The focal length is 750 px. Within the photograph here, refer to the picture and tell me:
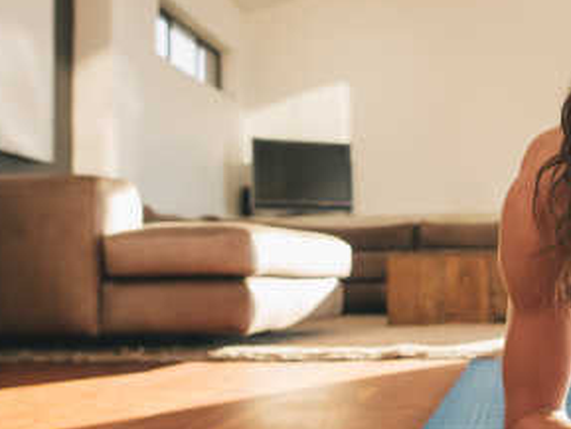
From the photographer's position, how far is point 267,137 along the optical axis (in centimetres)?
811

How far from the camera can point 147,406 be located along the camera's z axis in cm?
169

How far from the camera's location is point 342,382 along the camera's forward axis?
1904mm

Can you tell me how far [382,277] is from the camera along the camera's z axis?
451 cm

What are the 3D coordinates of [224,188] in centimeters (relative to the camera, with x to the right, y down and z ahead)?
(-54, -24, 769)

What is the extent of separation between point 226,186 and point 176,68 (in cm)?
144

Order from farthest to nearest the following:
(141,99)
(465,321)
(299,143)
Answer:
1. (299,143)
2. (141,99)
3. (465,321)

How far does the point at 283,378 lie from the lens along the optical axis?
203cm

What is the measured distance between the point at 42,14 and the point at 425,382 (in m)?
4.36

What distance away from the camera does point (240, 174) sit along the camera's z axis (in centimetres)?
796

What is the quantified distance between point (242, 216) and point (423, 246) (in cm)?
348

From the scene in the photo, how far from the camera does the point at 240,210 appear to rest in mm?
7895

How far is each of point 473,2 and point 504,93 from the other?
98 cm

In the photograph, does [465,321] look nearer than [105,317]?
No

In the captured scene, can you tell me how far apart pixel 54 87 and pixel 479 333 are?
3.62 m

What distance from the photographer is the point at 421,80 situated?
299 inches

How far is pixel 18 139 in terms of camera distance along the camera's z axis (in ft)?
16.7

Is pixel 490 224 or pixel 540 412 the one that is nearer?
pixel 540 412

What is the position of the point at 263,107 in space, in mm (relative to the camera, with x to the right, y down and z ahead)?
(-171, -1118, 8209)

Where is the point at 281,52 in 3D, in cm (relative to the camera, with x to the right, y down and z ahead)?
(2, -171, 822)

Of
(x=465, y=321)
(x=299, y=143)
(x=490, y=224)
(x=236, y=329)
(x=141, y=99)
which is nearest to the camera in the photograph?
(x=236, y=329)

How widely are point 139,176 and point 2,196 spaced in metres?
3.22

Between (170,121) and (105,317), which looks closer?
(105,317)
